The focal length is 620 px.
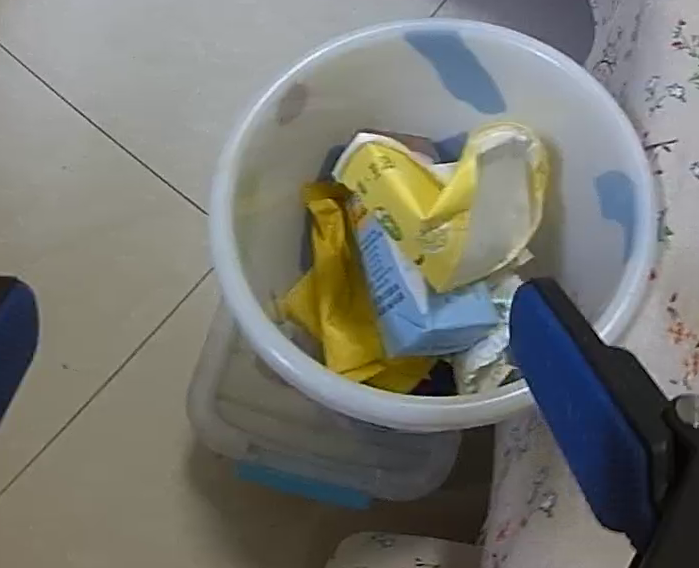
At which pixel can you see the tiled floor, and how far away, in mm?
[58, 50], 590 mm

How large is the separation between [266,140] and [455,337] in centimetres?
12.8

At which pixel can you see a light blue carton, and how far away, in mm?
(408, 300), 285 mm

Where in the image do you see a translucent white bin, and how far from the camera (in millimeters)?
(628, 130), 242 millimeters

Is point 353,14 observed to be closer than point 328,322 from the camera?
No

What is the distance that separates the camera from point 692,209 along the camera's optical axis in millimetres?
244

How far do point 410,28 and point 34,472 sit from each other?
453 mm

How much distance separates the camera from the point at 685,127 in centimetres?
25.9

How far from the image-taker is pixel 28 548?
1.449ft

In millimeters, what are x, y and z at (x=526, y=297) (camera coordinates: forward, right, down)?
(115, 34, 4)

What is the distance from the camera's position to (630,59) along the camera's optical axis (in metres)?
0.311

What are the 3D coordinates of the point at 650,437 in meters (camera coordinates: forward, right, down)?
(0.077, 0.042, 0.024)

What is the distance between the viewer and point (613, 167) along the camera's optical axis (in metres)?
0.251

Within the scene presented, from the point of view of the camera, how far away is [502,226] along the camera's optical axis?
0.928 feet

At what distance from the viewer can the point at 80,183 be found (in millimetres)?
547

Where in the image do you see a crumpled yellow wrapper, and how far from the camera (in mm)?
[448,190], 229 mm

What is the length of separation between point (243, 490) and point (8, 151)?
15.73 inches

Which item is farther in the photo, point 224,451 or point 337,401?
point 224,451

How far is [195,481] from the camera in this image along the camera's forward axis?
482 millimetres

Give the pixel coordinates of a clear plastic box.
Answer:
[328, 455]

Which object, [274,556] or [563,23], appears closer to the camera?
[274,556]

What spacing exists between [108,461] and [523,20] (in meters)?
0.652
